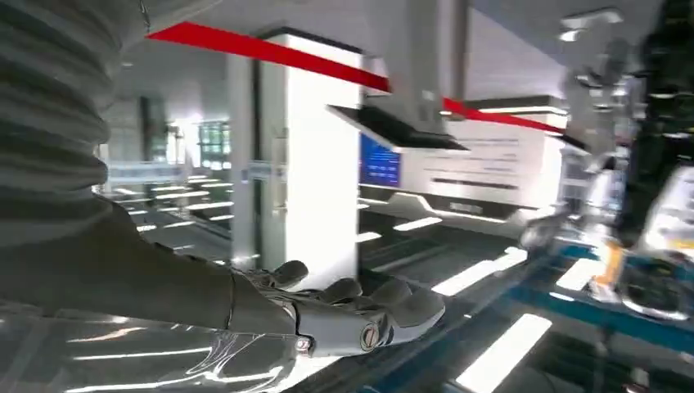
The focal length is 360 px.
The scene depth at the point at <624, 133> is 4.9 ft.
The point at <597, 139> has a depth from the camera of 4.8 ft.
Measured in 3D, the distance from the point at <597, 139> to the point at <624, 133> is 0.5 ft.
